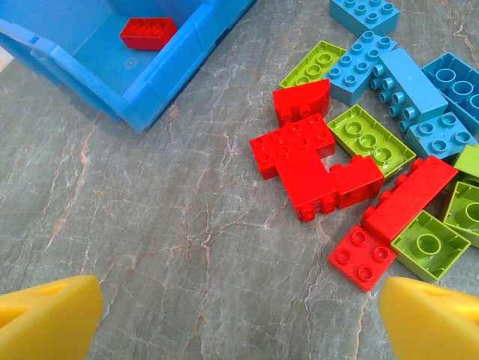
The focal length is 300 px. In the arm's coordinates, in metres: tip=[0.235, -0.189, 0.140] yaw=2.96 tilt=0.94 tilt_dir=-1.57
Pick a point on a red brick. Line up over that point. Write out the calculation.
Red brick: at (148, 33)
Where the gripper would land: (288, 310)
Error right in the image ≈ -0.136 m
Error up in the image ≈ 0.304 m
Image right, in the arm's axes = (cos(yaw), sin(yaw)) = (cos(2.96), sin(2.96)) = (-0.984, 0.181)
Image up, in the arm's axes = (-sin(yaw), cos(yaw)) = (-0.181, -0.984)
Move = error right * image right + error up * image up = -0.136 * (-0.984, 0.181) + 0.304 * (-0.181, -0.984) = (0.079, -0.324) m
Goal = tip + move = (0.235, -0.189) + (0.079, -0.324) = (0.314, -0.513) m
Distance to move = sqrt(0.079^2 + (-0.324)^2) = 0.333 m
Lined up before the move (within 0.02 m)? 0.333 >= 0.02, so no
